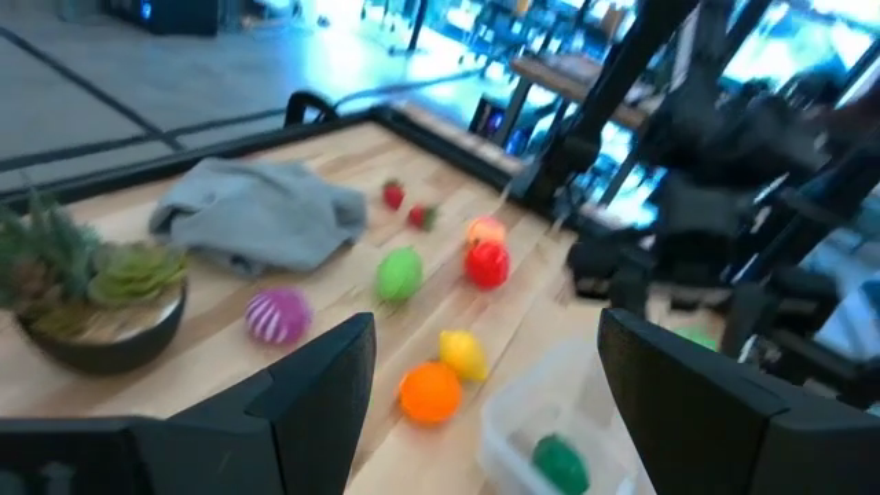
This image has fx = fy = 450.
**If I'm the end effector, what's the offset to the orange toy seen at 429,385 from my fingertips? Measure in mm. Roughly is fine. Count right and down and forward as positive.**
(-24, 183, 224)

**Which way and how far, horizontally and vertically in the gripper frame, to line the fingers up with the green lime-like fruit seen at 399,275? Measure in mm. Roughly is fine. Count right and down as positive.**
(-60, 131)

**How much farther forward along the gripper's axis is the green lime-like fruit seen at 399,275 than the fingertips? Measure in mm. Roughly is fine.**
344

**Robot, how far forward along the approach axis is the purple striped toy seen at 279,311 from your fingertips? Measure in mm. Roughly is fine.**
247

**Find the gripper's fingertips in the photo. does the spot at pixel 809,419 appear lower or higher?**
lower

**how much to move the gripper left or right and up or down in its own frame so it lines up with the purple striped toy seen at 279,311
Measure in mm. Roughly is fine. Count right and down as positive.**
(-154, 124)

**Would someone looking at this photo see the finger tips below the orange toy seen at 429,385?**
no

